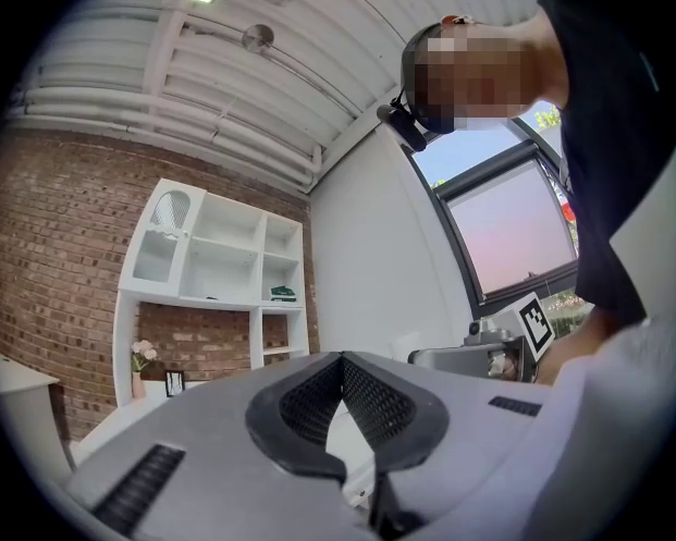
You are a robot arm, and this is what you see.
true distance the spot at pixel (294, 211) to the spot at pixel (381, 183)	40 in.
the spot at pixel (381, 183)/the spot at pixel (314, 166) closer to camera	The spot at pixel (381, 183).
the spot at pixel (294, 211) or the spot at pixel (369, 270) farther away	The spot at pixel (294, 211).
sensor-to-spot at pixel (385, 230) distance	43 in.
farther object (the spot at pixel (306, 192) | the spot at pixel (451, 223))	The spot at pixel (306, 192).
